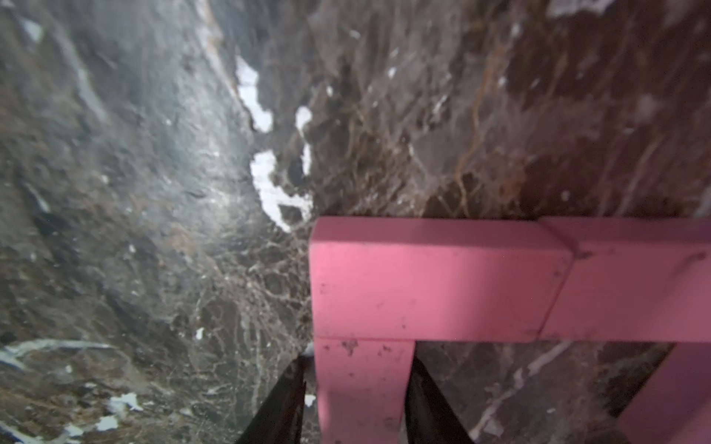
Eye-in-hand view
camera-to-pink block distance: 78 millimetres
